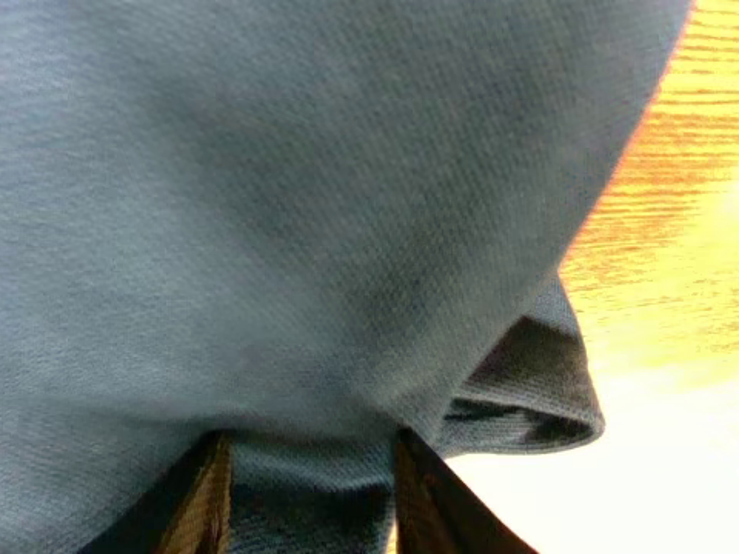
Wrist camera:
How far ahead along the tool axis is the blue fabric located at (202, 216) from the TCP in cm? About 1.4 centimetres, forward only.
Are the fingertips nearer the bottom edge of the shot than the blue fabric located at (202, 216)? Yes.
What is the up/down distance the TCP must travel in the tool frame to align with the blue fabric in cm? Offset is 4.3 centimetres up.
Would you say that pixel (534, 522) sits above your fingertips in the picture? No.
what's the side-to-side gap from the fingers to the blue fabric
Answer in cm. That's 1.9 centimetres to the left.
